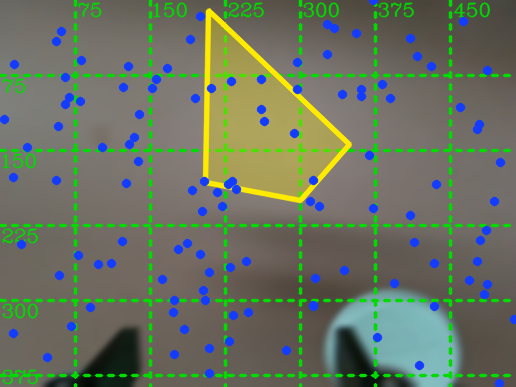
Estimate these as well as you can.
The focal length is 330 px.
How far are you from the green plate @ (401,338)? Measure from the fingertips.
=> Approximately 13.6 in.
